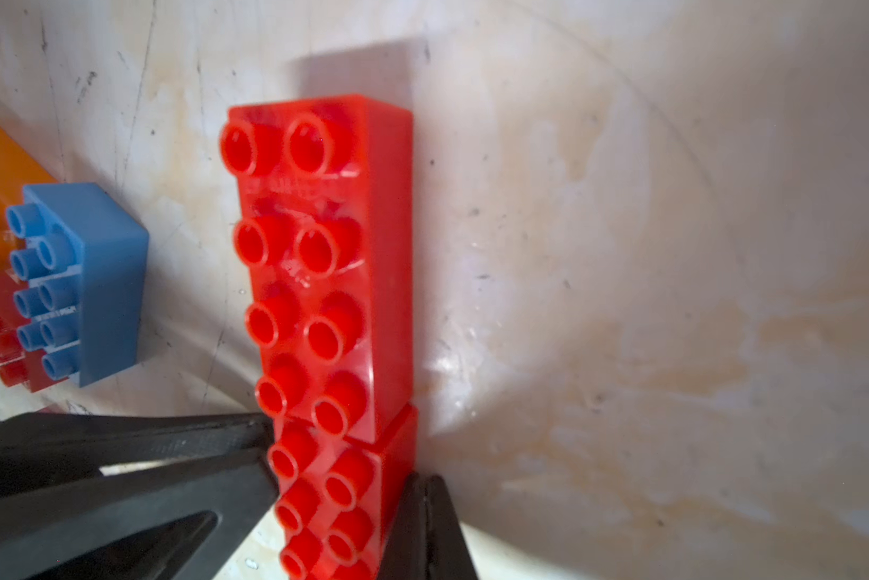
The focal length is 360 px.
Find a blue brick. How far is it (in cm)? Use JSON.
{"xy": [81, 262], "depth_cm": 11.3}
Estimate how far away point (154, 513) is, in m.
0.09
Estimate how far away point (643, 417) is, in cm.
7.2
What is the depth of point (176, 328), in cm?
13.4
